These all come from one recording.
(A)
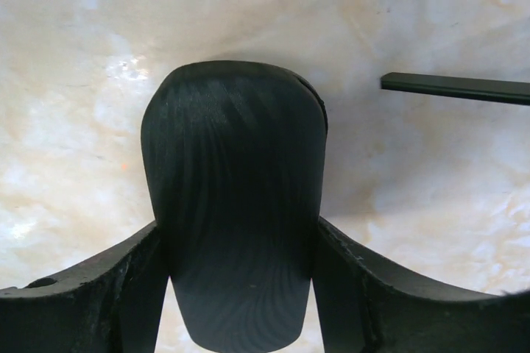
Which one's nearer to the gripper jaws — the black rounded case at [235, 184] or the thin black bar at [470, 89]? The black rounded case
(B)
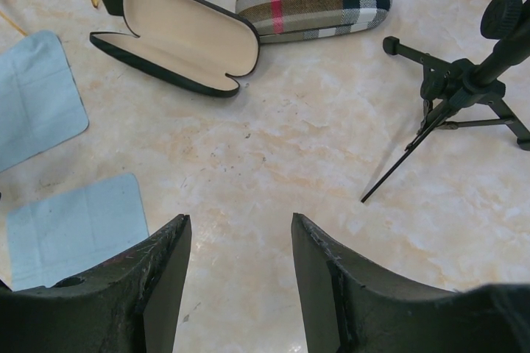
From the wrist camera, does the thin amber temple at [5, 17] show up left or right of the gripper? Left
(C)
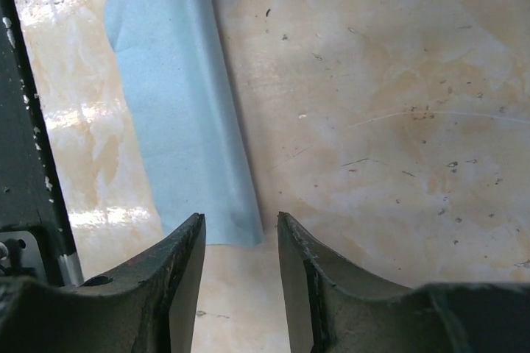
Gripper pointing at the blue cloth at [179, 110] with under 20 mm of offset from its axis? No
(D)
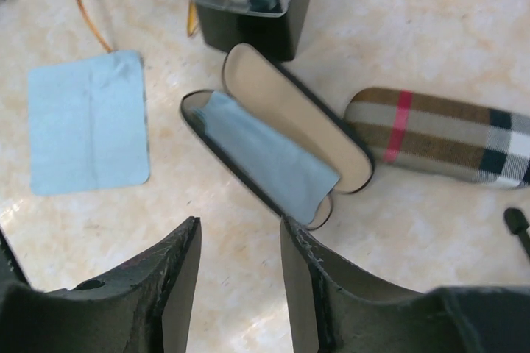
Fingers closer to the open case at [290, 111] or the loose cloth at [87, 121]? The open case
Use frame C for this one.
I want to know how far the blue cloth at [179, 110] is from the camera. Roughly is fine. Roughly 168 mm
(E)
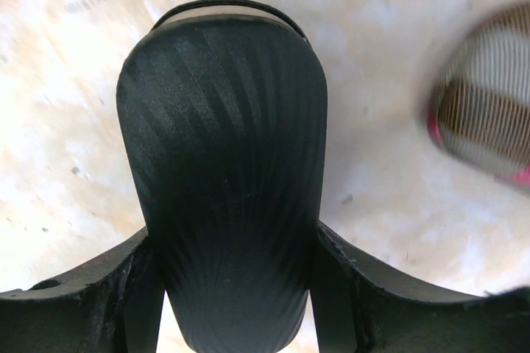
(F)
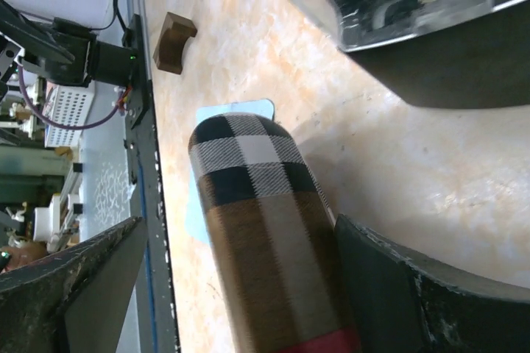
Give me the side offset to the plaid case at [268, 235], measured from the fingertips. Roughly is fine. Right by 12 mm
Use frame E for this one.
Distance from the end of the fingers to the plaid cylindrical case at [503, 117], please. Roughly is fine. Roughly 108 mm
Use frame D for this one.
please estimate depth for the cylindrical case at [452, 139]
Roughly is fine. Roughly 244 mm
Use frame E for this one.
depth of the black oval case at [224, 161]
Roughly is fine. Roughly 93 mm
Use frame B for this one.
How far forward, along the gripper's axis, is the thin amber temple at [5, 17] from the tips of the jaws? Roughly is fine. Roughly 317 mm
